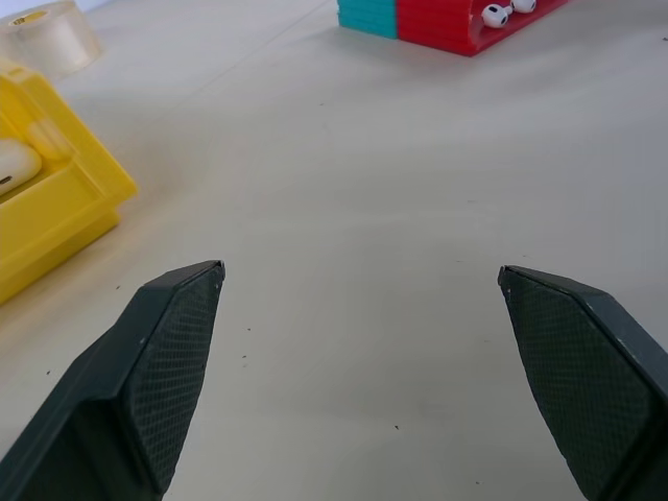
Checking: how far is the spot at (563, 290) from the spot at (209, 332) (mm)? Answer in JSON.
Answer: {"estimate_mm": 73}
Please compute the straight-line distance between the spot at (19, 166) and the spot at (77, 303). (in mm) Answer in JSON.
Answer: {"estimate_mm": 132}
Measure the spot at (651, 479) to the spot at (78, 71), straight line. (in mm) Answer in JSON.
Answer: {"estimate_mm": 589}
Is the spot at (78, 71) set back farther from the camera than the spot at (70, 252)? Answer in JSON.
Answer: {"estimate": true}
